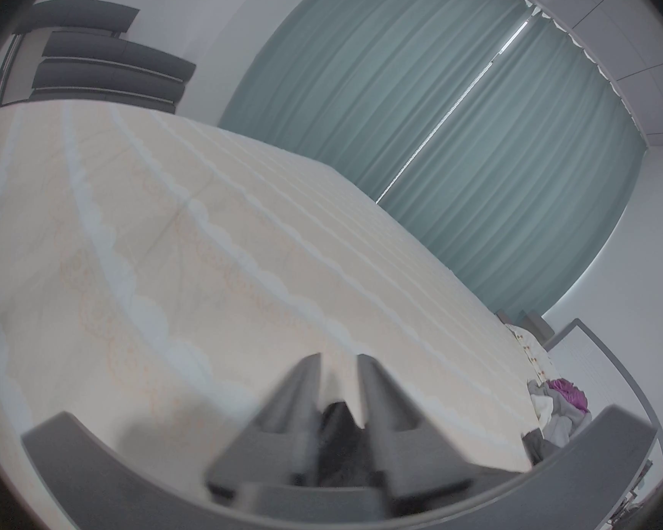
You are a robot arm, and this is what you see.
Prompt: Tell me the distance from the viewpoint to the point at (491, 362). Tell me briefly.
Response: It's about 12.2 in away.

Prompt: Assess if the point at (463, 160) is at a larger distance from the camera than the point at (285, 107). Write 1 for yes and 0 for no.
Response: 0

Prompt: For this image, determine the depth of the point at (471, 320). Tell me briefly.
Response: Depth: 17.5 in.

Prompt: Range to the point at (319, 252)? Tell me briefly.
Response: Estimated at 8.5 in.

